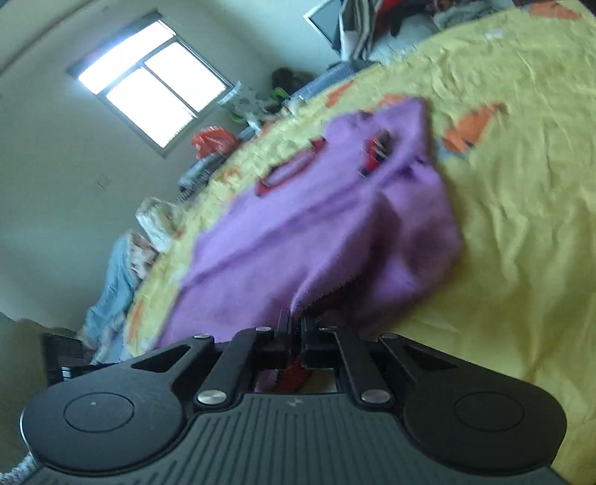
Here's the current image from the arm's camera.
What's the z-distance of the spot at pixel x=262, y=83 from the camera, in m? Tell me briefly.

The camera sees the spot at pixel x=262, y=83 at a depth of 2.680 metres.

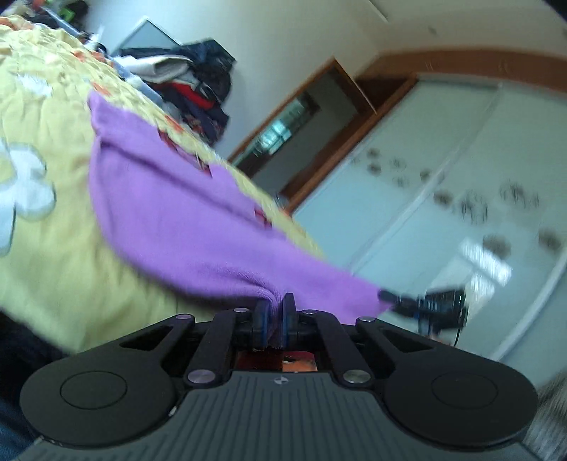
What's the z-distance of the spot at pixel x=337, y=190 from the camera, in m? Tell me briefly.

The camera sees the spot at pixel x=337, y=190 at a depth of 1.678 metres.

